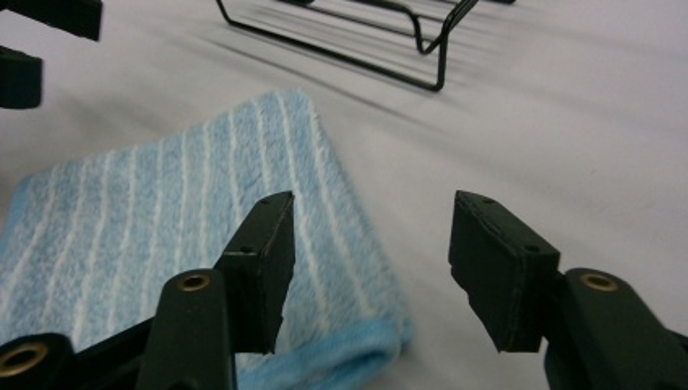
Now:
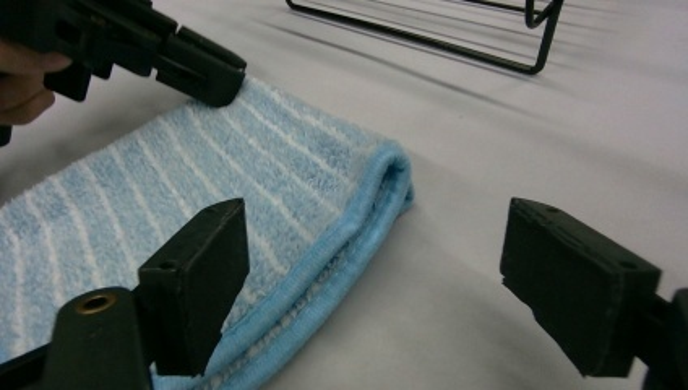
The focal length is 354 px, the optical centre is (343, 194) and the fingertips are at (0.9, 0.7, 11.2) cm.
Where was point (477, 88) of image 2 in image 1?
[390, 104]
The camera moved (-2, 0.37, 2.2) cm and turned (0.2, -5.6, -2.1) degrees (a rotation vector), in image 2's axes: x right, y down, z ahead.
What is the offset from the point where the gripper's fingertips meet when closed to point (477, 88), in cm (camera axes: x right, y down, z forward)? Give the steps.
Same point in image 1: (390, 104)
Lens distortion: small
Corrected for the turn = (390, 104) rotated by (-0.2, 5.6, 2.1) degrees = (429, 106)
Disparity in x = 429 − 477 = -48 px
Pixels from centre = 429 − 343 = 86 px
Depth = (focal length × move right − pixels from centre × move ahead) ÷ disparity = (354 × (-2) − 86 × 2.2) ÷ (-48) = (-708 − 189.2) ÷ (-48) = -897.2 ÷ (-48) = 18.7 cm
Right of the camera = (x − centre x) × depth ÷ focal length = (477 − 343) × 18.7 ÷ 354 = 7.1 cm
Down from the camera = (y − centre y) × depth ÷ focal length = (88 − 194) × 18.7 ÷ 354 = -5.6 cm
Offset = (right, down, depth) − fingertips = (7.1, -5.6, 18.7) − (0.9, 0.7, 11.2) = (6.2, -6.3, 7.5) cm
Between the fingers? no
